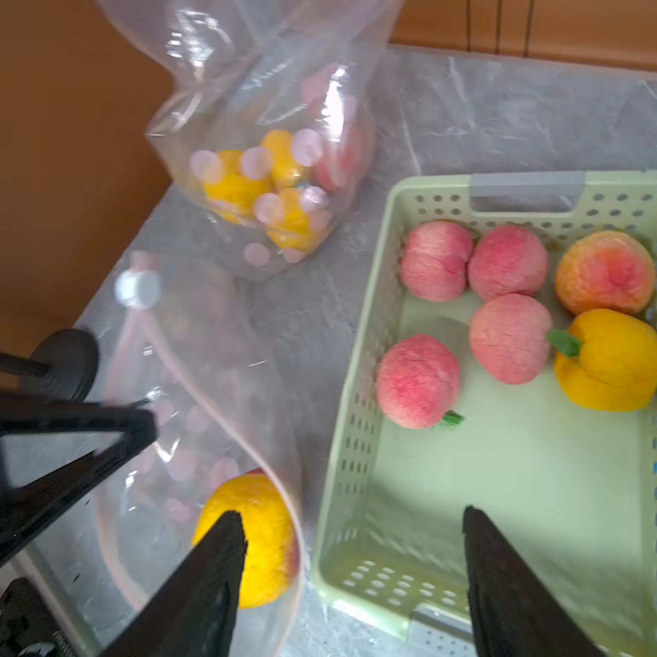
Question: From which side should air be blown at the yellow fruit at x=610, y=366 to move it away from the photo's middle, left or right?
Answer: Left.

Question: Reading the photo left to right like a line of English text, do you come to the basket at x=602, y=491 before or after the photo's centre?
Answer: After.

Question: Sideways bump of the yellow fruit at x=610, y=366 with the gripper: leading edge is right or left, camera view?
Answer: Right.

